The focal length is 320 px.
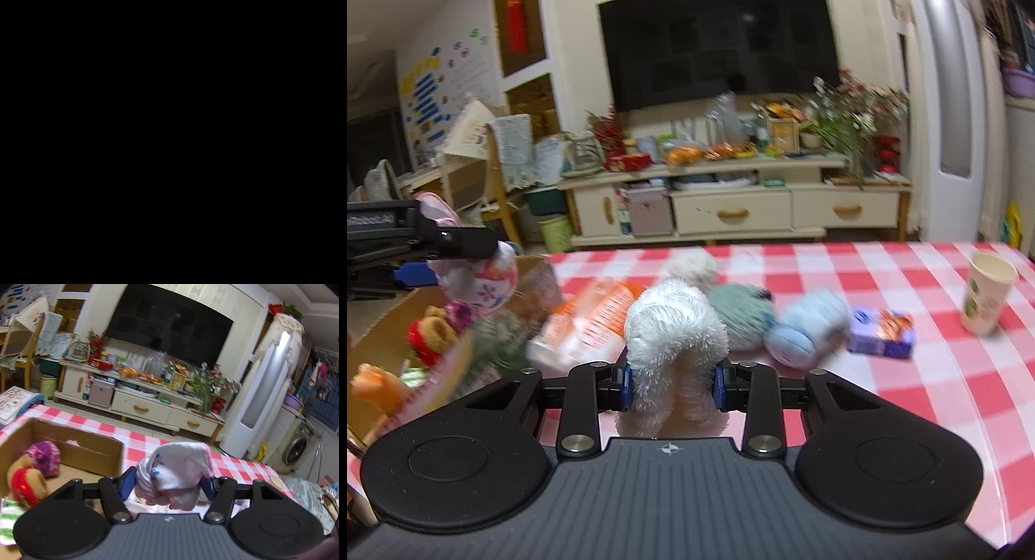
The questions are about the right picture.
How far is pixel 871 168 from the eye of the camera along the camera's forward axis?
120.2cm

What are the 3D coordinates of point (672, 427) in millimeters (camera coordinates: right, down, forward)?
(-2, 62, 118)

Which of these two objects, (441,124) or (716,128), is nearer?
(716,128)

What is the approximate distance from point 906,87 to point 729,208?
112.6 cm

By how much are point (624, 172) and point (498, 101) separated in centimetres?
115.2

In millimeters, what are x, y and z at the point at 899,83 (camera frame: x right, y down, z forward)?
(1110, -929, 1093)

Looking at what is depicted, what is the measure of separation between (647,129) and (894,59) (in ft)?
4.510

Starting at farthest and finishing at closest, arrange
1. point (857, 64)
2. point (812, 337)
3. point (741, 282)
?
1. point (857, 64)
2. point (741, 282)
3. point (812, 337)

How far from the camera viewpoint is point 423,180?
1247 millimetres

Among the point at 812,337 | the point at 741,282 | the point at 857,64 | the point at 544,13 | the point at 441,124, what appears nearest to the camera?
the point at 812,337

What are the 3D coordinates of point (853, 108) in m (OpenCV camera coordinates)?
(0.811, -0.735, 1.161)

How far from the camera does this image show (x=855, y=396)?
7.2cm

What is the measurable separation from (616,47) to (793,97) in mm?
929

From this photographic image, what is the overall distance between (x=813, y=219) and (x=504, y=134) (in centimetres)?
155.6

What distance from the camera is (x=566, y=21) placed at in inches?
52.14

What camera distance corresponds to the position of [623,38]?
1.305 meters

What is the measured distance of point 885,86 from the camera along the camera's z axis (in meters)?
1.143

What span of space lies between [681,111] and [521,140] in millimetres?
883

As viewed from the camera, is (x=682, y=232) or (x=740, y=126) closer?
(x=740, y=126)

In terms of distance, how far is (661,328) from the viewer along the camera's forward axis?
0.106 meters

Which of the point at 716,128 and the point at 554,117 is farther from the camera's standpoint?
the point at 554,117

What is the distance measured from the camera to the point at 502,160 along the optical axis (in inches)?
54.59

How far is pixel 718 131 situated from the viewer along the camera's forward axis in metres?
1.317
